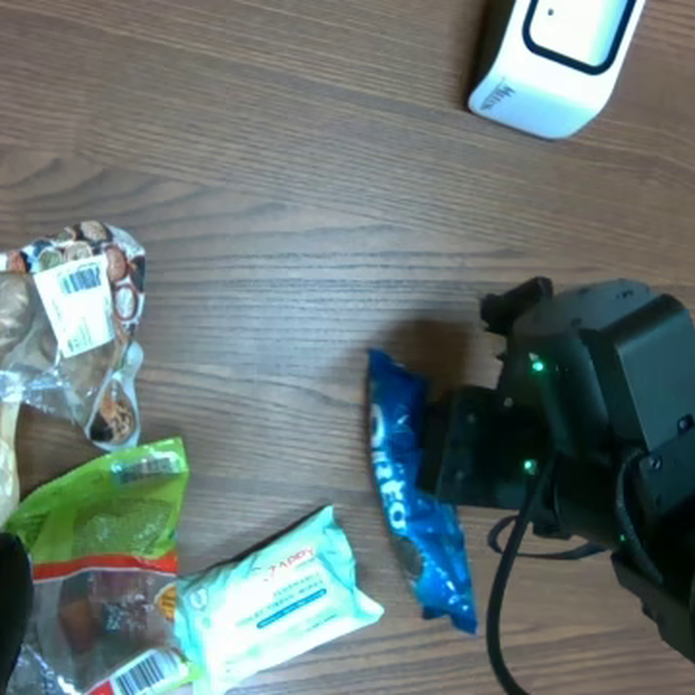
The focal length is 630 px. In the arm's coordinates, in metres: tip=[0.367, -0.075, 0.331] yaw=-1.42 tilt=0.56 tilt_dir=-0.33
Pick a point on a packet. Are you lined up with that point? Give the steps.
Packet: pixel (429, 539)
Spot straight below the gripper: (208, 416)
Gap right in the image ~ 0.144 m
Gap up in the image ~ -0.083 m
Image right, in the arm's axes = (cos(yaw), sin(yaw)) = (cos(-1.42), sin(-1.42)) = (0.150, -0.989)
Image up, in the arm's axes = (-sin(yaw), cos(yaw)) = (0.989, 0.150)
Move = gap right * image right + gap up * image up = 0.144 * (0.150, -0.989) + (-0.083) * (0.989, 0.150) = (-0.060, -0.155) m
Target = tip + move = (0.367, -0.075) + (-0.060, -0.155) = (0.307, -0.230) m
Distance to move = sqrt((-0.060)**2 + (-0.155)**2) = 0.166 m
Lined up (within 0.02 m)? 0.166 >= 0.02, so no
